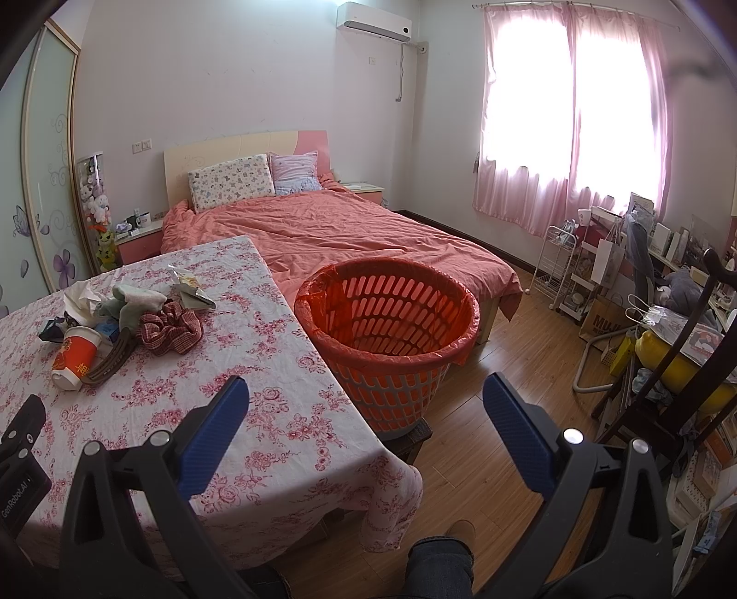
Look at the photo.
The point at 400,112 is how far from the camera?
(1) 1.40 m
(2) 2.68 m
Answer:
(2) 2.68 m
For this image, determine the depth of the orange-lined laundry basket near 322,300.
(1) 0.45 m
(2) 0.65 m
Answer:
(1) 0.45 m
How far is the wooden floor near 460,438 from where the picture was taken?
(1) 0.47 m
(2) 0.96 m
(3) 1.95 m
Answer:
(2) 0.96 m
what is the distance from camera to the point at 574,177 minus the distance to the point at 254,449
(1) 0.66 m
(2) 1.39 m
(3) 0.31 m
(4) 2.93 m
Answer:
(2) 1.39 m
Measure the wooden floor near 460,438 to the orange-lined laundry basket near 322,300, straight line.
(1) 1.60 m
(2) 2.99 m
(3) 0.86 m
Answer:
(3) 0.86 m
